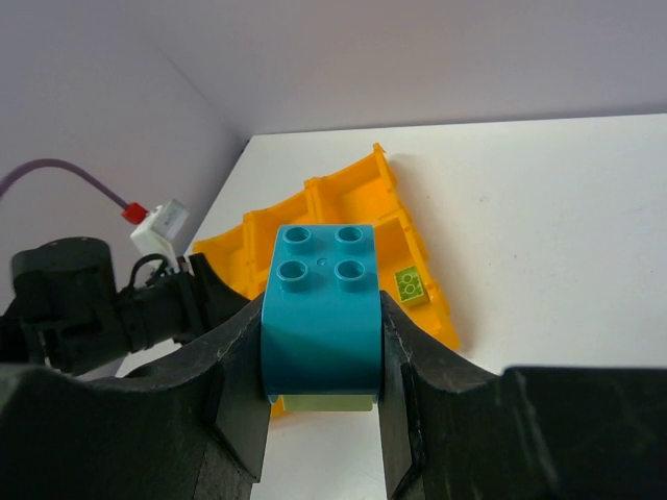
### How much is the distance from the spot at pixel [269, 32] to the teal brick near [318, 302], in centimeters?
Approximately 65.5 cm

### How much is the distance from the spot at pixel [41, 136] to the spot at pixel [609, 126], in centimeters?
Approximately 85.6 cm

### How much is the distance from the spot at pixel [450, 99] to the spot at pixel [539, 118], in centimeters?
Approximately 13.1 cm

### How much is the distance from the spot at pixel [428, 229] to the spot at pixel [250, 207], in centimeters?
Approximately 38.6 cm

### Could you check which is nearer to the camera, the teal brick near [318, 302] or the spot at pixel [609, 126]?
The teal brick near [318, 302]

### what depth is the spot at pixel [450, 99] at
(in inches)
Approximately 24.6 in

